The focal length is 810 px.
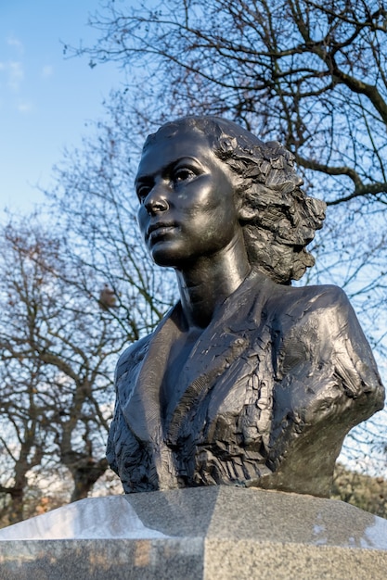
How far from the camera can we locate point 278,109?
9188mm

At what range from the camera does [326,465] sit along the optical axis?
3277 mm

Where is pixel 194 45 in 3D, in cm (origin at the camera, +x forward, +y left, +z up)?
(908, -1, 273)

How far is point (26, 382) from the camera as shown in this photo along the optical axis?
39.4 feet

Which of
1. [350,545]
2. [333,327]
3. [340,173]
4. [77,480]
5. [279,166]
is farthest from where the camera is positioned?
[77,480]

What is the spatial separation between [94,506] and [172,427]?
43 cm

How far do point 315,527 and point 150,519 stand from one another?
1.83ft

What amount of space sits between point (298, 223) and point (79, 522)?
5.60 ft

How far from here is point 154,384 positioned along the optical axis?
3471 mm

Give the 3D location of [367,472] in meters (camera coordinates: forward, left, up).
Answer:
(9.69, -2.07, -2.18)

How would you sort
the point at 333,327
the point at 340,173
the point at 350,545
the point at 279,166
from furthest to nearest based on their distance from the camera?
the point at 340,173 → the point at 279,166 → the point at 333,327 → the point at 350,545

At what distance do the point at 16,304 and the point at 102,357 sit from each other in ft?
6.05

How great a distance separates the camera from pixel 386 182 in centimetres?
861

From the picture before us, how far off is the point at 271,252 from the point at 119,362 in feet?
3.03

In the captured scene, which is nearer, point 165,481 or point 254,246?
point 165,481

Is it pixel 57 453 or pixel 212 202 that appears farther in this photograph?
pixel 57 453

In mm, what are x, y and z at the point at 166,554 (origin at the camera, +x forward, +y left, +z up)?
(2461, 81, -801)

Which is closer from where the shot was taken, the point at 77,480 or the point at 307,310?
the point at 307,310

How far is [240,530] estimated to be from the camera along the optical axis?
2529 millimetres

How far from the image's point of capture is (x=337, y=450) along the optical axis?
3299 millimetres

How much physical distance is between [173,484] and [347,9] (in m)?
6.07

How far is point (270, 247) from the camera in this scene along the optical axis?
376cm

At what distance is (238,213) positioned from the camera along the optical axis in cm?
370
